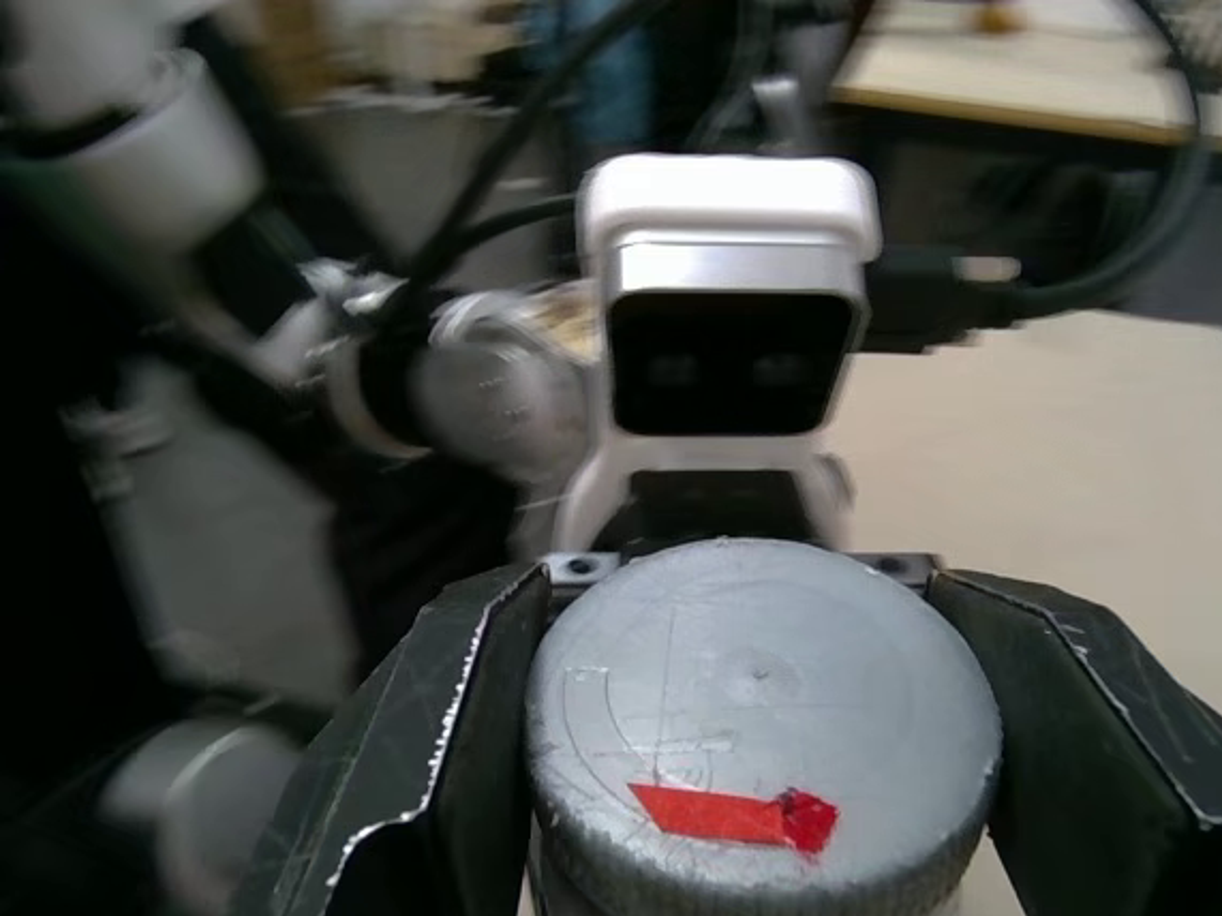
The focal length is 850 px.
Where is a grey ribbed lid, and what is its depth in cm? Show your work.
Location: (758, 750)
Endpoints: (529, 752), (1000, 752)
Apparent span = 1000 - 529 = 471 px
True span ≈ 4.3 cm
Depth = focal length × true span / apparent span = 850 × 4.3 / 471 = 7.8 cm
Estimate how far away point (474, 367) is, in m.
0.27
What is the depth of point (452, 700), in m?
0.07
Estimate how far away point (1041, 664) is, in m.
0.08
